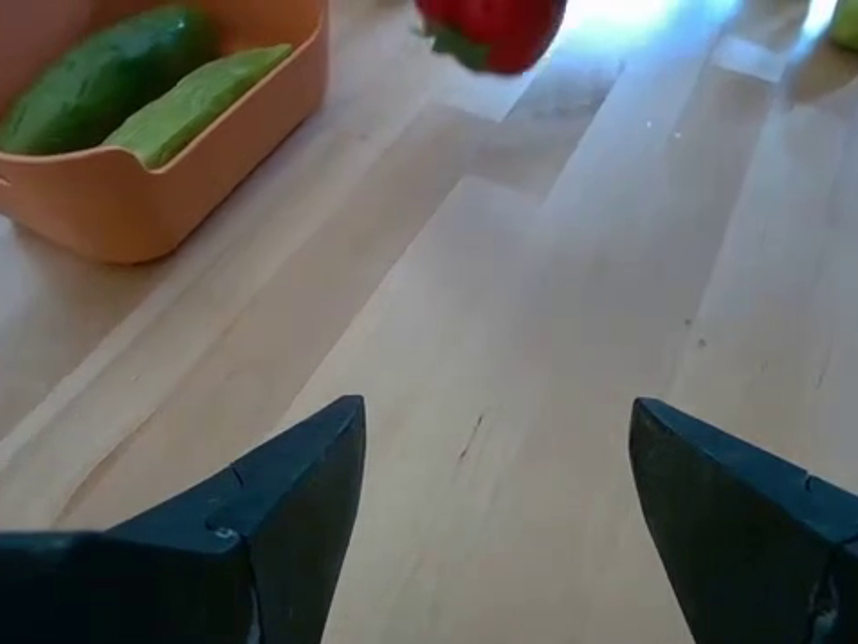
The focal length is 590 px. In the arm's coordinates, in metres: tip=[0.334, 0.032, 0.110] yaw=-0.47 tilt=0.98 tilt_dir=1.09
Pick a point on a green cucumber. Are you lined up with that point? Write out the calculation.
Green cucumber: at (121, 69)
Spot straight below the gripper: (465, 584)
Offset right in the picture ≈ -0.182 m
Offset up in the picture ≈ 0.251 m
Picture right, in the arm's axes = (cos(yaw), sin(yaw)) = (cos(-0.47), sin(-0.47)) = (0.892, -0.453)
Picture up, in the arm's axes = (-sin(yaw), cos(yaw)) = (0.453, 0.892)
Move = offset right × picture right + offset up × picture up = -0.182 × (0.892, -0.453) + 0.251 × (0.453, 0.892) = (-0.049, 0.306) m
New position = tip + move = (0.334, 0.032) + (-0.049, 0.306) = (0.285, 0.338) m
Length of the move = √((-0.049)² + 0.306²) = 0.310 m
Lined up (within 0.02 m)? 0.310 ≥ 0.02, so no
